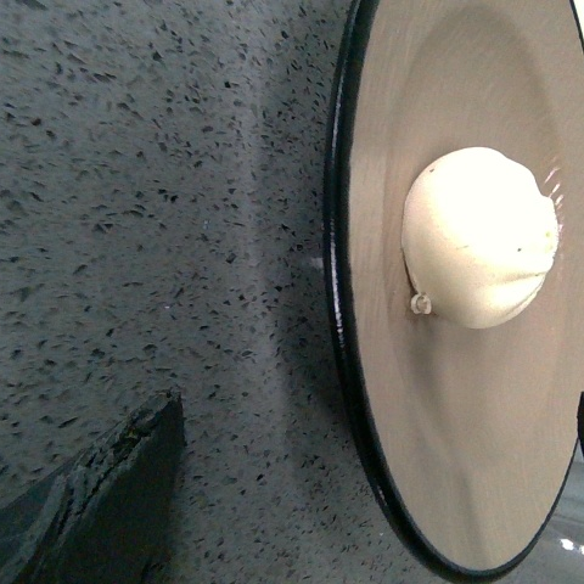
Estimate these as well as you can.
(1) Where should a highlight box go to cover the off-white bun, left or right?
Solution: right
(2) Is it true that the off-white bun is anywhere but the left half of the image?
Solution: yes
